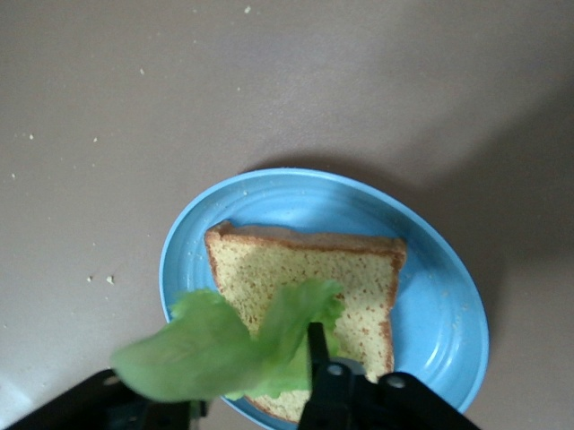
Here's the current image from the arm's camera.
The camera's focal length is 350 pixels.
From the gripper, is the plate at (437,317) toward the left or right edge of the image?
right

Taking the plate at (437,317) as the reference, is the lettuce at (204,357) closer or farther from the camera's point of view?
closer

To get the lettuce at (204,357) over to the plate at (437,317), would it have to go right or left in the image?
right

